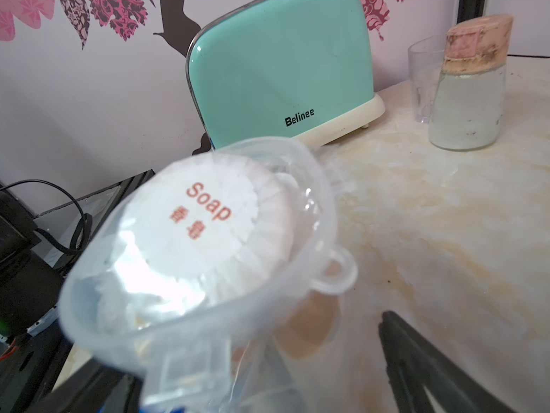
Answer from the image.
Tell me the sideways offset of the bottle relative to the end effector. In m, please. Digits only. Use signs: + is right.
0.20
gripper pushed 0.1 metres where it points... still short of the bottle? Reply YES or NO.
YES
